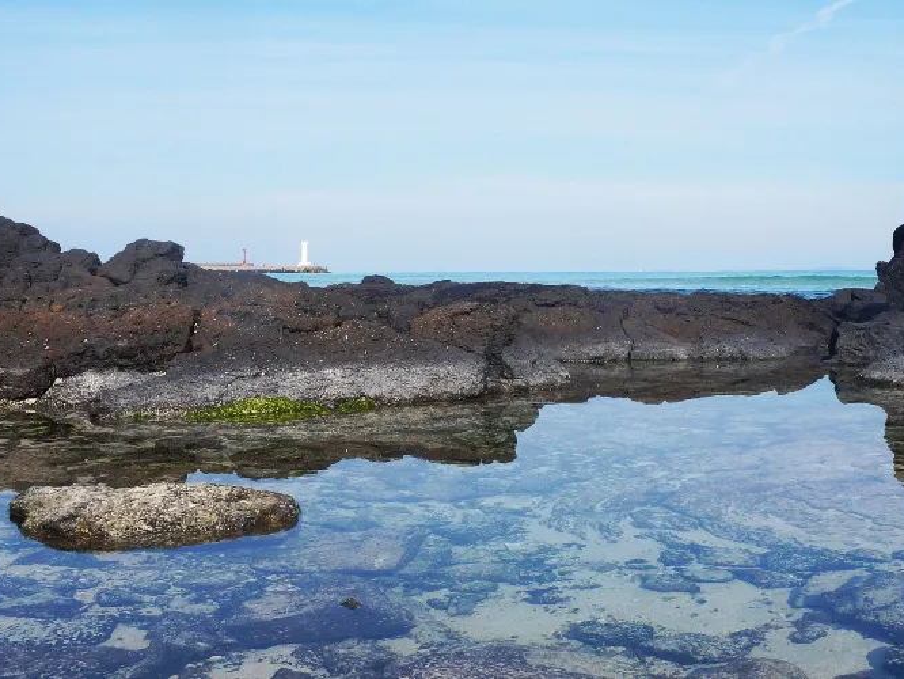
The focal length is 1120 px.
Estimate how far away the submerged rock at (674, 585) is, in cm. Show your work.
Edge pixels: (640, 583), (698, 584)
Actual size ~ 35.3 cm
Apparent size = sqrt((698 - 640)**2 + (584 - 583)**2) = 58 px
Distance from the camera = focal length * actual size / apparent size = 1120 * 35.3 / 58 = 681.7 cm
